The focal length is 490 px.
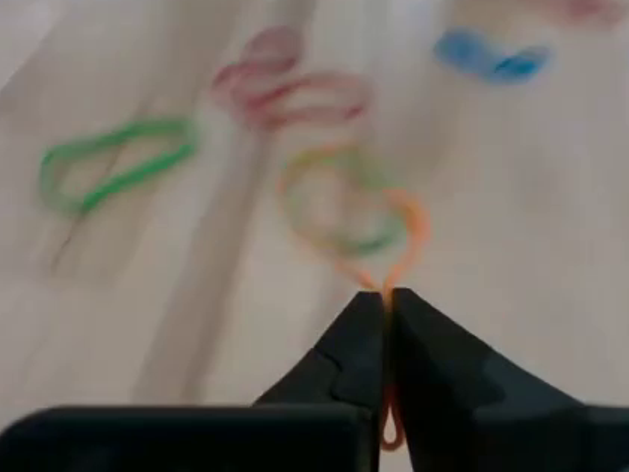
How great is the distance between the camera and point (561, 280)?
0.231 metres

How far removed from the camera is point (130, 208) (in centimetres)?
22.1

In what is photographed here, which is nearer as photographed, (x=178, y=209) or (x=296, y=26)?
(x=178, y=209)

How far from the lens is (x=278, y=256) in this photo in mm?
218

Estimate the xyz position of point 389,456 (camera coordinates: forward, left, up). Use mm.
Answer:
(180, -28, -82)

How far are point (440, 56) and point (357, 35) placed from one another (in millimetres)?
56

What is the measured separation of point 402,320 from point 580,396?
159mm

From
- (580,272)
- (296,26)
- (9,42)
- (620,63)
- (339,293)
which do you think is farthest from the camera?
(620,63)

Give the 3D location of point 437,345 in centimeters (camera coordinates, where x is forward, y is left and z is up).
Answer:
(7.5, -1.9, -1.7)

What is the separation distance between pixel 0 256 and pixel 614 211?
0.300 meters

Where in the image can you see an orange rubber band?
(417,224)

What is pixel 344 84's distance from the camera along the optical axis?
28.5 centimetres

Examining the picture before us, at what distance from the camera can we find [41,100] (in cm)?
24.8

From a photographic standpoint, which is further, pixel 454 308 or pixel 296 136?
pixel 296 136

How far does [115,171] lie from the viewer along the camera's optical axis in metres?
0.231

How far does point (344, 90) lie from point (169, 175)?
0.114 m

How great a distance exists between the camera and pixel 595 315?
223 mm

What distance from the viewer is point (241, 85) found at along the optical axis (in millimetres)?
272
